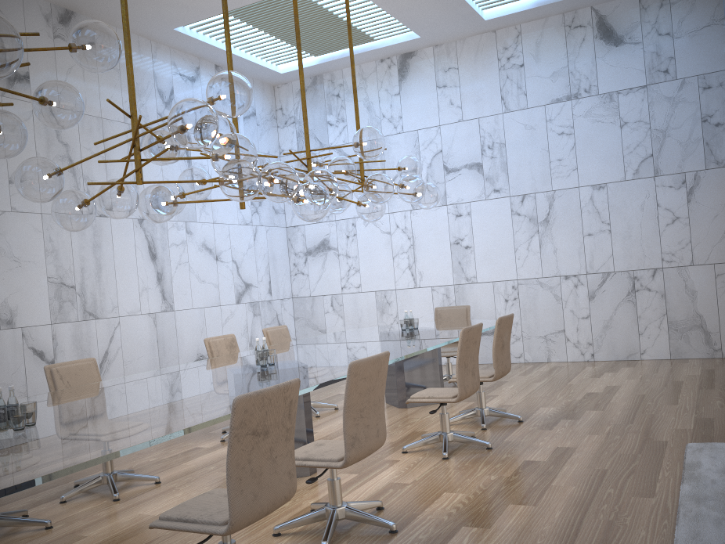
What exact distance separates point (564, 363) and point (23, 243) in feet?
23.7

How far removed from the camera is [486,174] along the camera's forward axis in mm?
10576

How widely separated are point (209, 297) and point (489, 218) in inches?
172

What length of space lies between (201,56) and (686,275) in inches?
299

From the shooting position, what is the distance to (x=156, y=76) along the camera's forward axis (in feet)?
31.6

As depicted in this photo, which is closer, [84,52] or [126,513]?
[84,52]

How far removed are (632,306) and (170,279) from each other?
6.41 m

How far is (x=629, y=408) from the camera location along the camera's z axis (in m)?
6.55

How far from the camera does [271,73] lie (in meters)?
11.5

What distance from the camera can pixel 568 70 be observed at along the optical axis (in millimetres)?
10001

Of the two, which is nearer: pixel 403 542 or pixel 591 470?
pixel 403 542

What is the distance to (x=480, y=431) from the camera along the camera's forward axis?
615cm

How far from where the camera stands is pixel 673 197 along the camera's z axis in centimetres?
942

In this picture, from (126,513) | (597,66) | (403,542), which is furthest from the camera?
(597,66)

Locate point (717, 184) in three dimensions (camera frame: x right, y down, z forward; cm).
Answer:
(466, -115, 918)

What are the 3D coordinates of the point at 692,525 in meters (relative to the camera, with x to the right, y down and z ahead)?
(1.69, 1.30, 3.56)

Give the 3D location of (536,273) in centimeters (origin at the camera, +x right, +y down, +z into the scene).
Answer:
(257, 2, 1028)

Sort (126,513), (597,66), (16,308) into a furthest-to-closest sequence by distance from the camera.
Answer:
1. (597,66)
2. (16,308)
3. (126,513)

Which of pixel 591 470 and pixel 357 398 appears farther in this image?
pixel 591 470

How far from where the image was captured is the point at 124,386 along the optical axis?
4.81 metres

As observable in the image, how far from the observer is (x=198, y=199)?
5.70 metres

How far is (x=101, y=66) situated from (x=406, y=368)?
474 centimetres

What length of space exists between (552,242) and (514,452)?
5.40m
